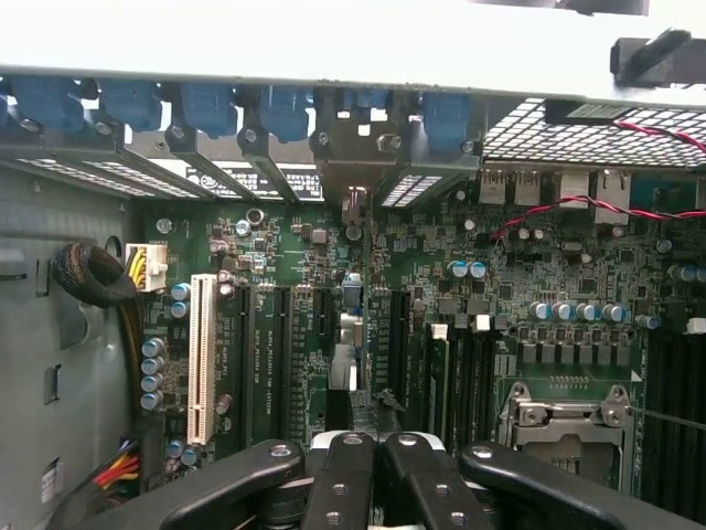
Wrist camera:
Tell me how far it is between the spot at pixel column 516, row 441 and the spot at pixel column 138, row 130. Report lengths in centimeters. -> 22.7
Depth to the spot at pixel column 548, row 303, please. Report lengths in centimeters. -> 23.5
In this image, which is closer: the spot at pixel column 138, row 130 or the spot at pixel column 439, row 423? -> spot at pixel column 138, row 130
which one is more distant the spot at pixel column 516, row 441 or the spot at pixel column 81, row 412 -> spot at pixel column 516, row 441
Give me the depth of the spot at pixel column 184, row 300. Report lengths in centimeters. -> 22.6
